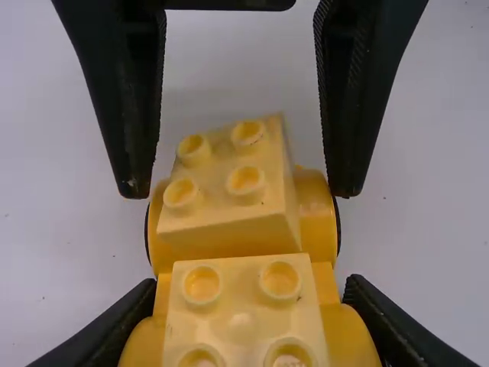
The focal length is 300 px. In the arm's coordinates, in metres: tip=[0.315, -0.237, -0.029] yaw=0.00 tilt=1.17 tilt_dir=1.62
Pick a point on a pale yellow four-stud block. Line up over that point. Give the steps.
Pale yellow four-stud block: at (241, 306)
Going straight down, the gripper lands at: (252, 294)
Error right in the image ≈ 0.001 m
Error up in the image ≈ -0.015 m
Image right, in the arm's axes = (cos(yaw), sin(yaw)) = (cos(0.00), sin(0.00)) = (1.000, 0.000)
Image up, in the arm's axes = (-sin(yaw), cos(yaw)) = (0.000, 1.000)
Move = error right * image right + error up * image up = 0.001 * (1.000, 0.000) + (-0.015) * (0.000, 1.000) = (0.001, -0.015) m
Goal = tip + move = (0.315, -0.237) + (0.001, -0.015) = (0.316, -0.252) m
Length of the move = sqrt(0.001^2 + (-0.015)^2) = 0.015 m
Lined up to begin with (within 0.02 m)? 0.015 < 0.02, so yes
